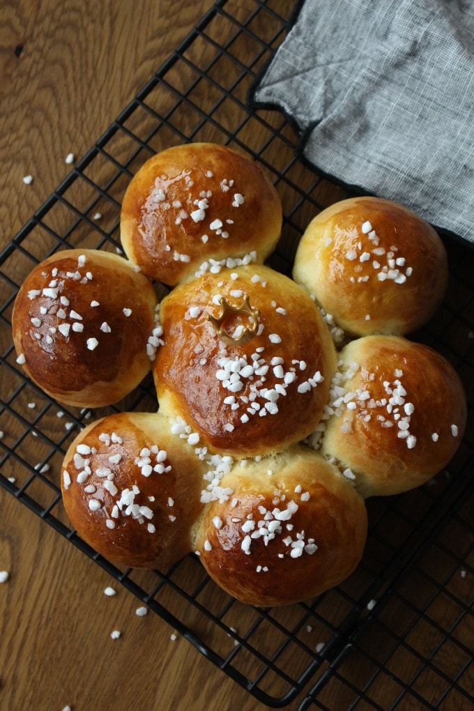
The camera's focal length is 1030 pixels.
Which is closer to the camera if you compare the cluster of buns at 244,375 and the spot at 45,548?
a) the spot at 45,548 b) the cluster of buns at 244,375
b)
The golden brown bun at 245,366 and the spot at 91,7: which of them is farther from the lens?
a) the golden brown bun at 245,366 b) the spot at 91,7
b)
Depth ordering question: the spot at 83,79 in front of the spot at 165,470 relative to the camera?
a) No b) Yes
a)
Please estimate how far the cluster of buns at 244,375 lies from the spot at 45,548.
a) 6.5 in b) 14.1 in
a)
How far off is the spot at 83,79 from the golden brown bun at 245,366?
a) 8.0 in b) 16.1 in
a)
